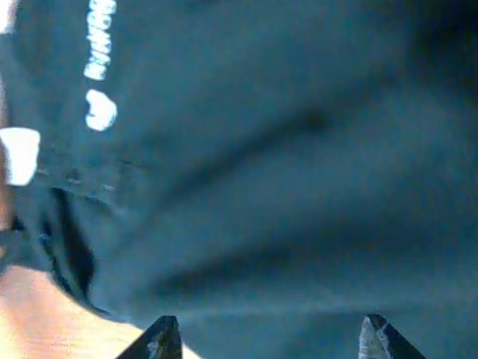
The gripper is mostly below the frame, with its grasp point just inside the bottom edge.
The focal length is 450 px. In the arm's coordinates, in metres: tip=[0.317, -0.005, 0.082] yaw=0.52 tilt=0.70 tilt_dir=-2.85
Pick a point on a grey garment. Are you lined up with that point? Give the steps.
Grey garment: at (414, 160)
Going straight down, the gripper lands at: (433, 228)
Gap right in the picture ~ -0.009 m
Gap up in the picture ~ 0.024 m
Picture right, in the arm's axes = (cos(yaw), sin(yaw)) = (cos(0.52), sin(0.52)) = (0.868, 0.497)
Picture up, in the arm's axes = (-sin(yaw), cos(yaw)) = (-0.497, 0.868)
Move = gap right * picture right + gap up * picture up = -0.009 * (0.868, 0.497) + 0.024 * (-0.497, 0.868) = (-0.020, 0.016) m
Goal = tip + move = (0.317, -0.005) + (-0.020, 0.016) = (0.297, 0.011) m
Distance to move = sqrt((-0.020)**2 + 0.016**2) = 0.026 m
Lined up (within 0.02 m)? 0.026 >= 0.02, so no
